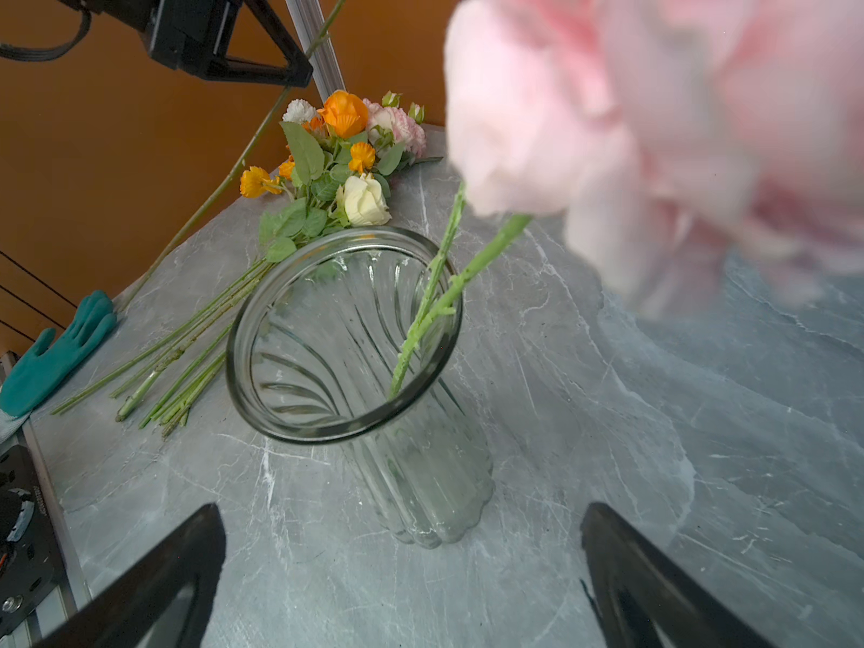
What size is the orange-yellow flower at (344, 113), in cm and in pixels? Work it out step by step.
True span ~ 5.5 cm
Endpoints: (331, 126), (360, 99)
Span in pixels = sqrt((360 - 331)**2 + (126 - 99)**2) = 40 px
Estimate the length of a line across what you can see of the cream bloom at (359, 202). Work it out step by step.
True span ~ 5.2 cm
Endpoints: (344, 207), (382, 195)
Span in pixels = sqrt((382 - 344)**2 + (207 - 195)**2) = 40 px
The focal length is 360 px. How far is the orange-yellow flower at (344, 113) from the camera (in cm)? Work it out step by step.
Depth = focal length * true span / span in pixels = 360 * 5.5 / 40 = 49.5 cm
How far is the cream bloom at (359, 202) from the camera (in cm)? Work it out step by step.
Depth = focal length * true span / span in pixels = 360 * 5.2 / 40 = 46.8 cm
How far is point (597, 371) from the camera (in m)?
0.333
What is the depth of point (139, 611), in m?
0.067
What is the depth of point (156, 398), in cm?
44.0
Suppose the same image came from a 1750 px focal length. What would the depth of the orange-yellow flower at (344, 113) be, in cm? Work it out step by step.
Depth = focal length * true span / span in pixels = 1750 * 5.5 / 40 = 240.6 cm
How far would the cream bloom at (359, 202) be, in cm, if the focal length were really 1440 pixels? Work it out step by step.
Depth = focal length * true span / span in pixels = 1440 * 5.2 / 40 = 187.2 cm
